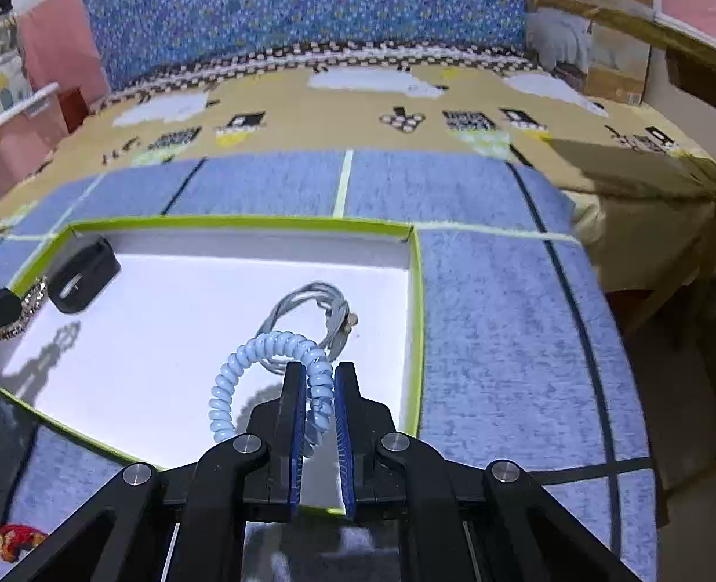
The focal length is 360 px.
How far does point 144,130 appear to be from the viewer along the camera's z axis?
637 mm

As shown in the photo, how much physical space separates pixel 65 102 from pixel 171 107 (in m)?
0.624

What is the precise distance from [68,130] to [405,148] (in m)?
1.210

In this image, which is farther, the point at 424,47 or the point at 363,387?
the point at 424,47

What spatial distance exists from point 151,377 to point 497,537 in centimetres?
18.0

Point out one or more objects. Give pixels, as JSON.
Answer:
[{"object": "light blue spiral hair tie", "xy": [261, 371]}, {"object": "black strap", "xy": [82, 275]}, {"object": "grey coiled cord bracelet", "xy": [313, 313]}]

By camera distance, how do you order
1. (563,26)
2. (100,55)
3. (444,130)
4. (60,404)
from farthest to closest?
(100,55)
(563,26)
(444,130)
(60,404)

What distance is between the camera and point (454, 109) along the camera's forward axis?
615 millimetres

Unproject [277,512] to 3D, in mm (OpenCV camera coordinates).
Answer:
(-15, 46, 63)

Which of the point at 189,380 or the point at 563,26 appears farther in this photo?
the point at 563,26

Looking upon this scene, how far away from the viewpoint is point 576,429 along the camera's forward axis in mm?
142

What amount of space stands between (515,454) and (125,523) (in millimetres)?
151

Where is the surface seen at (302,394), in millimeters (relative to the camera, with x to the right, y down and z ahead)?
(-16, 31, 104)

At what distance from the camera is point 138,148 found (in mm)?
555

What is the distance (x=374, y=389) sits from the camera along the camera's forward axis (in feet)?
0.539

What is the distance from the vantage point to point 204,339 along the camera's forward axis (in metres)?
0.185

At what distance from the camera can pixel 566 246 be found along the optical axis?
0.230 meters

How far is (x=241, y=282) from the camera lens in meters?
0.214
